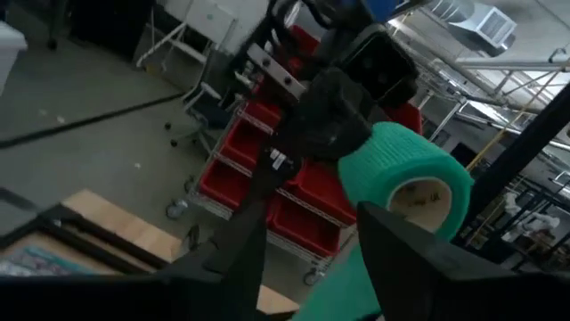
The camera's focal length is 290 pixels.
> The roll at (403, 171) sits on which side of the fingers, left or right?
right
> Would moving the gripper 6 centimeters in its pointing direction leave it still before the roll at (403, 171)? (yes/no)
no
